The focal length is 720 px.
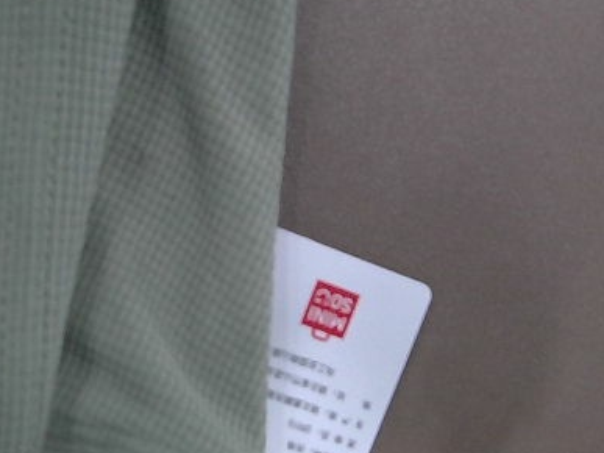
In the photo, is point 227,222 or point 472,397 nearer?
point 227,222

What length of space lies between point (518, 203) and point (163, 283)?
8.2 centimetres

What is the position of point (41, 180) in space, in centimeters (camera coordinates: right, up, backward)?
(-4.8, 0.9, -13.2)

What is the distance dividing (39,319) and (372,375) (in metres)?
0.071

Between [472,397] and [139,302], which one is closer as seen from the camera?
[139,302]

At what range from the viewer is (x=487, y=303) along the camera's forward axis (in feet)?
0.542

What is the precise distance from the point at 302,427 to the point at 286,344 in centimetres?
1.9

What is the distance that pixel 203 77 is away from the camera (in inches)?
5.62

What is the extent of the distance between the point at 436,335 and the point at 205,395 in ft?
0.176

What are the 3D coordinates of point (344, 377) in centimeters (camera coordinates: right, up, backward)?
(0.9, -3.3, -15.7)

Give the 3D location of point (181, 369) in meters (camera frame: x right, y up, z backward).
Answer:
(-0.024, -0.029, -0.143)

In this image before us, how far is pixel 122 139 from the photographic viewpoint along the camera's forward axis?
14.1 cm

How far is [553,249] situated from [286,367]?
6.8 centimetres

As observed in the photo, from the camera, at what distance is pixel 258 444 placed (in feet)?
0.482

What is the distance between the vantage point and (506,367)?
0.548ft

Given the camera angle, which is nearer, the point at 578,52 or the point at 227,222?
the point at 227,222

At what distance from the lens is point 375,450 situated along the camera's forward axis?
6.28 inches

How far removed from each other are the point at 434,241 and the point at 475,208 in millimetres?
12

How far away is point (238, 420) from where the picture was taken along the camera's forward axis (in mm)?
146

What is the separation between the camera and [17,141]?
0.430 ft

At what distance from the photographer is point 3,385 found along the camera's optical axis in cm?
13.1
